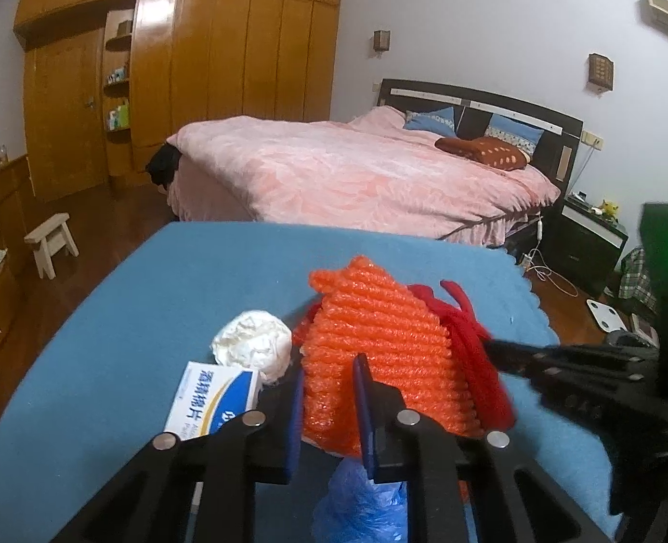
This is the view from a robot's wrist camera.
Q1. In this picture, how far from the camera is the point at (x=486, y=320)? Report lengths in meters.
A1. Around 0.306 meters.

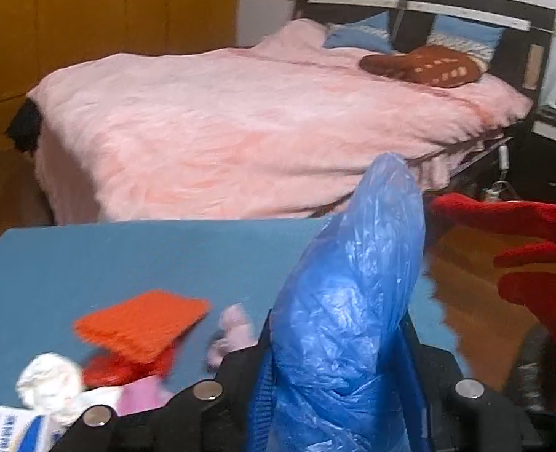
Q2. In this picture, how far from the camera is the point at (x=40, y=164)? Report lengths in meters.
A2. Around 1.460 meters.

